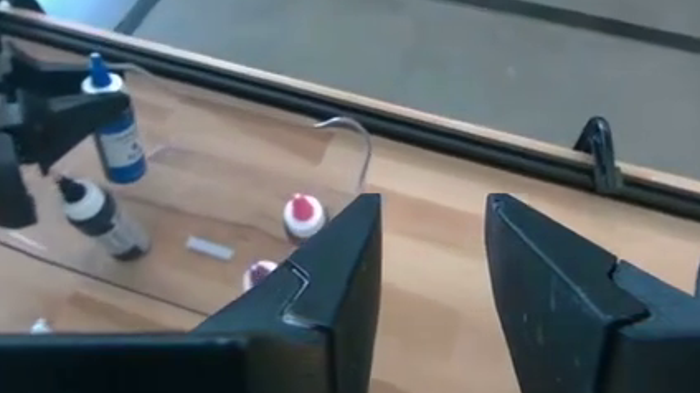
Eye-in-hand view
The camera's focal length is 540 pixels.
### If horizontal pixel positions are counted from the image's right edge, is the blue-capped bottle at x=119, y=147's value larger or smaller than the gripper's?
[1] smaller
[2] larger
2

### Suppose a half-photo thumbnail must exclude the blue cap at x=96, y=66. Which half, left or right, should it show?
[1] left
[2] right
2

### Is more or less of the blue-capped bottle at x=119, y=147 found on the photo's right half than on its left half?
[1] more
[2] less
2

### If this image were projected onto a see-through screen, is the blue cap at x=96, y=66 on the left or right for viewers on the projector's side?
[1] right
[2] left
2

